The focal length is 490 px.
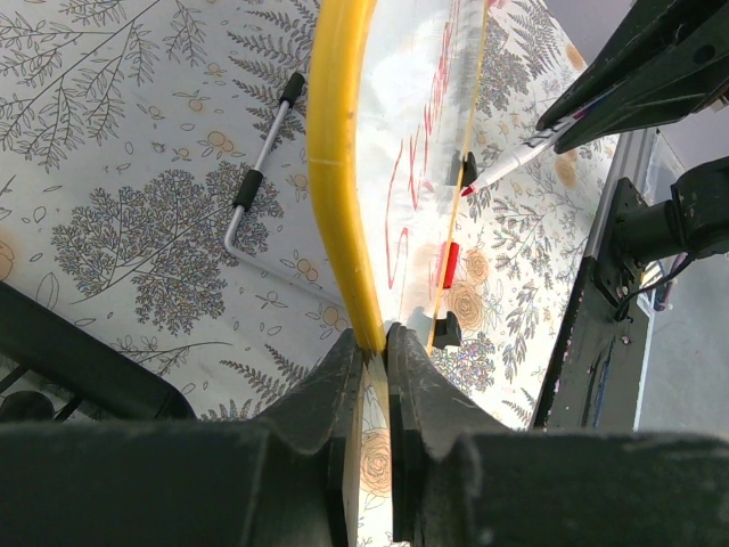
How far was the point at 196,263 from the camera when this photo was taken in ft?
0.92

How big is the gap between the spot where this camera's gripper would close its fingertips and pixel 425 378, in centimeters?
5.3

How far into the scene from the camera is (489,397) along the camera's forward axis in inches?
15.07

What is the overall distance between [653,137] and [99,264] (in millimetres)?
795

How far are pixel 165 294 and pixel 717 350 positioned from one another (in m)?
0.73

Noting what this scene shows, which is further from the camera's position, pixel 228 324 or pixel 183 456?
pixel 228 324

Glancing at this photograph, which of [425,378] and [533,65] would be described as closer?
[425,378]

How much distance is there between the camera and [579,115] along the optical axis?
0.840 feet

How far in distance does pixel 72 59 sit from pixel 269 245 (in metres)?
0.15

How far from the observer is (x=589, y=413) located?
448 mm

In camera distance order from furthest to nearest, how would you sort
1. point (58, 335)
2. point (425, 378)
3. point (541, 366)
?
point (541, 366)
point (58, 335)
point (425, 378)

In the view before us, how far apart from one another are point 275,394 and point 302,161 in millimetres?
159

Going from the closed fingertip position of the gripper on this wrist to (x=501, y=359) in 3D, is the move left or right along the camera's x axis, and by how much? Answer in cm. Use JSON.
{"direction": "right", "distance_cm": 11.0}

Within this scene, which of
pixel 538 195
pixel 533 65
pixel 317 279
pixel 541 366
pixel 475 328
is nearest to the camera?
pixel 317 279

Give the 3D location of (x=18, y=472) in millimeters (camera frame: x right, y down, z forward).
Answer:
(-23, 13, 33)

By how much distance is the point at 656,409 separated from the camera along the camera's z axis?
1.715 feet

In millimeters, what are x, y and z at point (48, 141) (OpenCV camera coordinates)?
(-161, -67, 257)

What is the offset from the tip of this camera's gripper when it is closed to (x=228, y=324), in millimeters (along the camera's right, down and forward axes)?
(-82, 8, 131)

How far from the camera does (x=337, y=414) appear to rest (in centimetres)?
7.9

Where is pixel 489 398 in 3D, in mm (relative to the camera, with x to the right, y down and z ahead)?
(99, 99, 382)

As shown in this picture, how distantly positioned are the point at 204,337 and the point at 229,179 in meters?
0.10

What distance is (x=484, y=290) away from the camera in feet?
1.36

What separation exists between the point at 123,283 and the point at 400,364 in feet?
0.66

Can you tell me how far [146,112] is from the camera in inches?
11.44

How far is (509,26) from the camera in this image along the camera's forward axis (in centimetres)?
57.7

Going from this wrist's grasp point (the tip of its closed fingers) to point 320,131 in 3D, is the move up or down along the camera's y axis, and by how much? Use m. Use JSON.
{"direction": "up", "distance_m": 0.042}

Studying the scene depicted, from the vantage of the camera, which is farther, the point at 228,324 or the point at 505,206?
the point at 505,206
